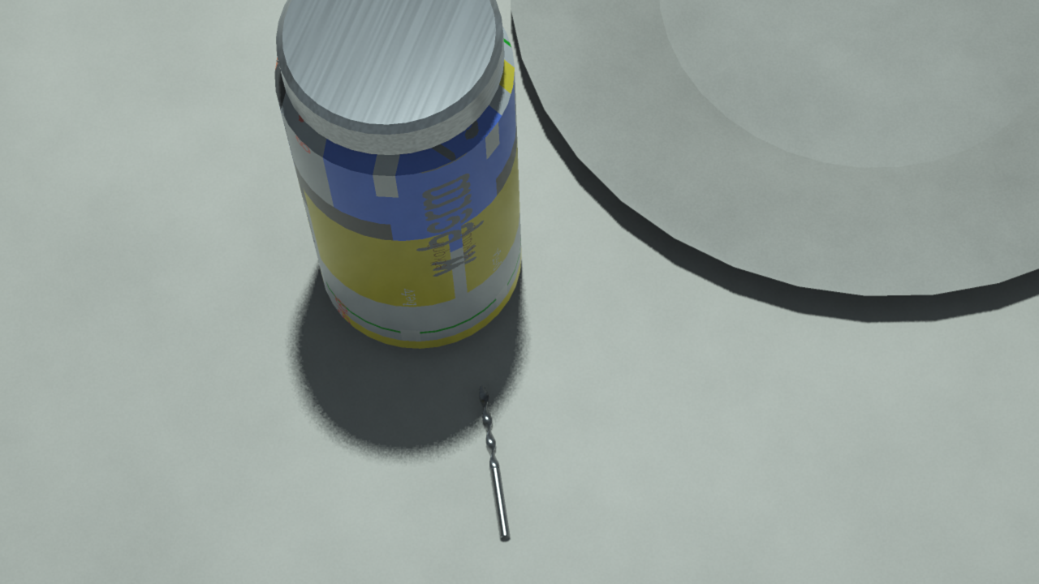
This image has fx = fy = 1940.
Which object has the greater depth, the point at (939,233) or the jar at (405,160)?
Answer: point at (939,233)
Camera-to-point at (924,362) range in m?
Answer: 0.640
Distance of the point at (636,66) from the lens in m?
Answer: 0.681
